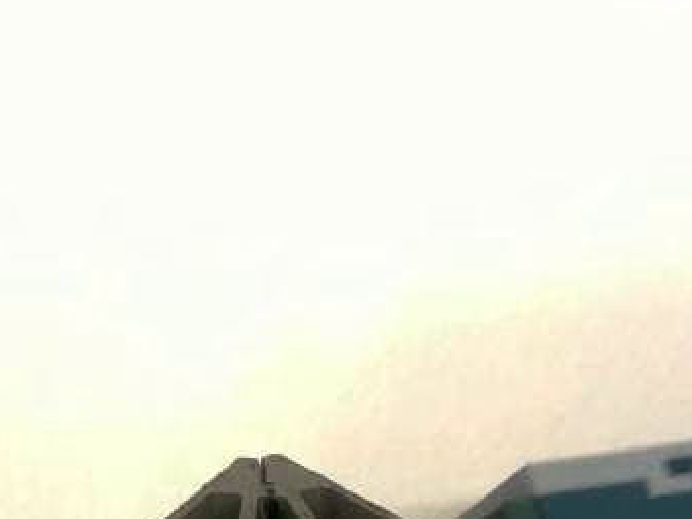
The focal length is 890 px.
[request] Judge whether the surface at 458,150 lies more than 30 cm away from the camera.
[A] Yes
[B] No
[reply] A
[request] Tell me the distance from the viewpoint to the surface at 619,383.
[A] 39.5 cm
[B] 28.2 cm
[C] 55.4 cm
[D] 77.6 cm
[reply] A
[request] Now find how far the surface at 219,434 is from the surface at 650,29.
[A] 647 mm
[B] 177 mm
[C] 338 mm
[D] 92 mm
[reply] C
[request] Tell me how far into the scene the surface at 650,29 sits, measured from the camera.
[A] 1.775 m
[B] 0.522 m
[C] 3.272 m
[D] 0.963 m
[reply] B
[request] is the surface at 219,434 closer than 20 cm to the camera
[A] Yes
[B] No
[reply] B
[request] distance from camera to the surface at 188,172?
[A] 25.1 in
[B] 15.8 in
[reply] B
